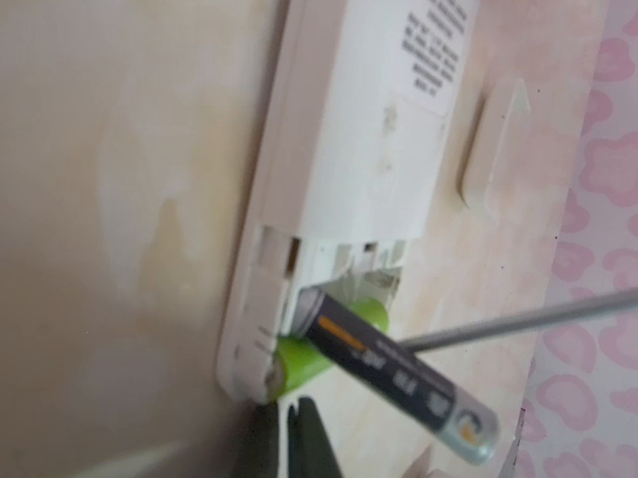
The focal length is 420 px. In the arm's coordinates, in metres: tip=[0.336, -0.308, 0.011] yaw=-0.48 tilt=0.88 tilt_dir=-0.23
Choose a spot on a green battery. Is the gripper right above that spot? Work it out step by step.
Green battery: at (299, 359)
Spot straight below the gripper: (260, 413)
Offset right in the picture ≈ -0.001 m
Offset up in the picture ≈ 0.020 m
Picture right, in the arm's axes = (cos(yaw), sin(yaw)) = (cos(-0.48), sin(-0.48)) = (0.887, -0.462)
Picture up, in the arm's axes = (-sin(yaw), cos(yaw)) = (0.462, 0.887)
Move = offset right * picture right + offset up * picture up = -0.001 * (0.887, -0.462) + 0.020 * (0.462, 0.887) = (0.008, 0.018) m
Target = tip + move = (0.336, -0.308) + (0.008, 0.018) = (0.344, -0.290) m
Length of the move = sqrt(0.008^2 + 0.018^2) = 0.01970 m
Lined up (within 0.02 m)? 0.01970 < 0.02, so yes
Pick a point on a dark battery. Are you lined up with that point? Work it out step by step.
Dark battery: at (396, 375)
Spot straight below the gripper: (260, 413)
Offset right in the picture ≈ 0.008 m
Offset up in the picture ≈ 0.019 m
Picture right, in the arm's axes = (cos(yaw), sin(yaw)) = (cos(-0.48), sin(-0.48)) = (0.887, -0.462)
Picture up, in the arm's axes = (-sin(yaw), cos(yaw)) = (0.462, 0.887)
Move = offset right * picture right + offset up * picture up = 0.008 * (0.887, -0.462) + 0.019 * (0.462, 0.887) = (0.016, 0.013) m
Target = tip + move = (0.336, -0.308) + (0.016, 0.013) = (0.352, -0.295) m
Length of the move = sqrt(0.016^2 + 0.013^2) = 0.021 m
Lined up (within 0.02 m)? 0.021 >= 0.02, so no
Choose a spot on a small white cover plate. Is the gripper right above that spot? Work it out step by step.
Small white cover plate: at (489, 150)
Spot straight below the gripper: (260, 413)
Offset right in the picture ≈ 0.126 m
Offset up in the picture ≈ 0.039 m
Picture right, in the arm's axes = (cos(yaw), sin(yaw)) = (cos(-0.48), sin(-0.48)) = (0.887, -0.462)
Picture up, in the arm's axes = (-sin(yaw), cos(yaw)) = (0.462, 0.887)
Move = offset right * picture right + offset up * picture up = 0.126 * (0.887, -0.462) + 0.039 * (0.462, 0.887) = (0.130, -0.024) m
Target = tip + move = (0.336, -0.308) + (0.130, -0.024) = (0.466, -0.332) m
Length of the move = sqrt(0.130^2 + (-0.024)^2) = 0.132 m
Lined up (within 0.02 m)? 0.132 >= 0.02, so no
